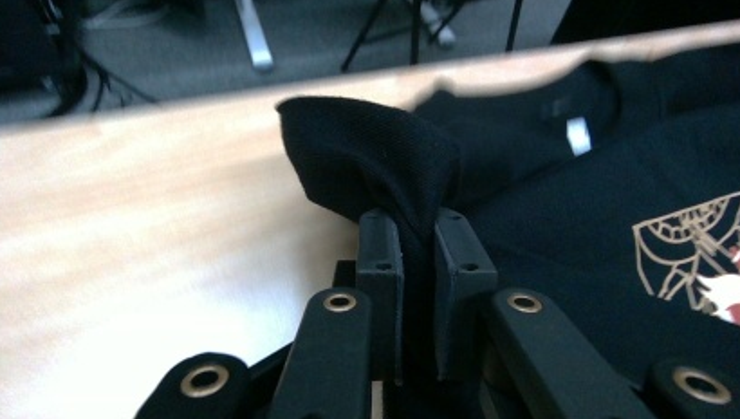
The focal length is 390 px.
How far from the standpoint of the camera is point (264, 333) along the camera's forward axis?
0.18 metres

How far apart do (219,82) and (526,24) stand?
1336 mm

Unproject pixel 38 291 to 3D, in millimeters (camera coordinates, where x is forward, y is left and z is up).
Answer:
(176, 150, -37)

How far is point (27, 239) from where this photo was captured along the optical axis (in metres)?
0.19

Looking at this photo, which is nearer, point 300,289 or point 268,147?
point 300,289

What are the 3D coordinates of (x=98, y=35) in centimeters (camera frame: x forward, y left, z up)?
(143.3, 100.5, 64.5)

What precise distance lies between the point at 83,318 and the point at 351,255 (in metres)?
0.12

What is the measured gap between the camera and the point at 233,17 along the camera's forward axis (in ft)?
5.17

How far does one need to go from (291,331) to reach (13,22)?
1.45m

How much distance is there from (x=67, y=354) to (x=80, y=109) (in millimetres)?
1381

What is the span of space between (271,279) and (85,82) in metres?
1.50

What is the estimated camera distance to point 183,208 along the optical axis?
0.686 feet

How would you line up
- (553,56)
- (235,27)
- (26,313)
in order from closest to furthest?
(26,313)
(553,56)
(235,27)

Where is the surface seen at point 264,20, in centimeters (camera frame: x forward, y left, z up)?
(158.3, 43.0, 76.9)

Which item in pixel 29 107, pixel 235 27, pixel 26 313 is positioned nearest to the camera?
pixel 26 313

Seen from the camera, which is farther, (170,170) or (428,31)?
(428,31)

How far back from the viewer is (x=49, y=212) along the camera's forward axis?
0.20m

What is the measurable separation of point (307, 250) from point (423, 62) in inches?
57.84

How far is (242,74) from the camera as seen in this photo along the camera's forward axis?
138.2cm

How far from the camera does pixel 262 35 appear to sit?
148.5 centimetres

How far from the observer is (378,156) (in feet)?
0.36

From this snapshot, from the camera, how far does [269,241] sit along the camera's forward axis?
0.665 ft

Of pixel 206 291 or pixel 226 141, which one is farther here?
pixel 226 141
